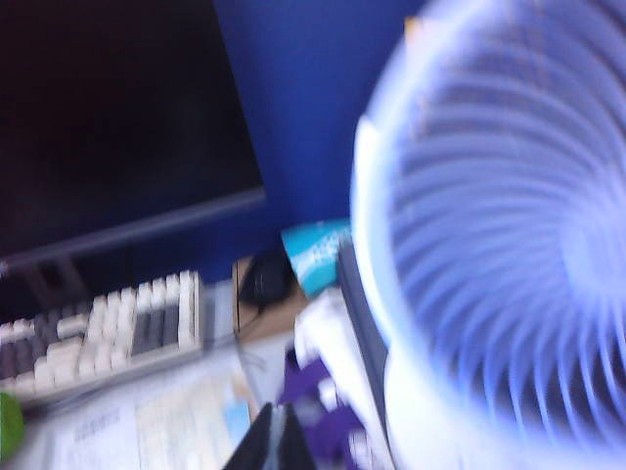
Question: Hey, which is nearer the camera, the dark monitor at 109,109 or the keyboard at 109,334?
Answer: The dark monitor

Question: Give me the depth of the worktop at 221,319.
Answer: 601 millimetres

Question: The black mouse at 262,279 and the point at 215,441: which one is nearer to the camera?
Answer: The point at 215,441

